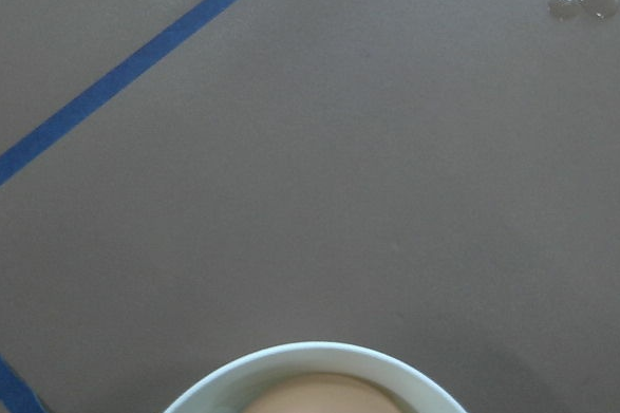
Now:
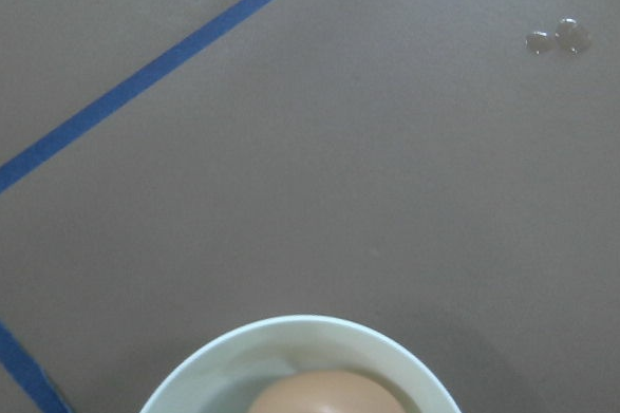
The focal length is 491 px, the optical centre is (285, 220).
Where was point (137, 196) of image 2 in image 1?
[134, 196]
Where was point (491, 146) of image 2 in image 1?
[518, 123]
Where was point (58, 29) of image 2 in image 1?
[38, 14]
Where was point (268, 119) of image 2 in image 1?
[274, 104]
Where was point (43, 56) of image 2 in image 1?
[23, 45]
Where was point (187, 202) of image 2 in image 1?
[189, 199]
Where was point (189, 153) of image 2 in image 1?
[189, 145]
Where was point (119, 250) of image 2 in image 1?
[117, 256]
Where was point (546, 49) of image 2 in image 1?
[570, 15]
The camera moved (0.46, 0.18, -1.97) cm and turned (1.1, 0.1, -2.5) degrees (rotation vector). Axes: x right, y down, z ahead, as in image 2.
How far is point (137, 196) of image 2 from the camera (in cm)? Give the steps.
Same point in image 1: (134, 196)
Lens distortion: small
Corrected for the turn = (134, 196) rotated by (-1.1, -0.1, 2.5) degrees = (134, 199)
Parallax in x = 134 − 137 = -3 px, too small to triangulate
Depth by eye ≈ 20.9 cm
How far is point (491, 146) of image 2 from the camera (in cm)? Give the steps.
Same point in image 1: (518, 123)
Lens distortion: small
Corrected for the turn = (518, 123) rotated by (-1.1, -0.1, 2.5) degrees = (520, 143)
Parallax in x = 520 − 491 = 29 px
Pixels from centre = 520 − 285 = 235 px
Depth = (focal length × move right − pixels from centre × move ahead) ÷ parallax = (491 × 0.46 − 235 × (-1.97)) ÷ 29 = (225.86 − (-462.95)) ÷ 29 = 688.81 ÷ 29 = 23.8 cm
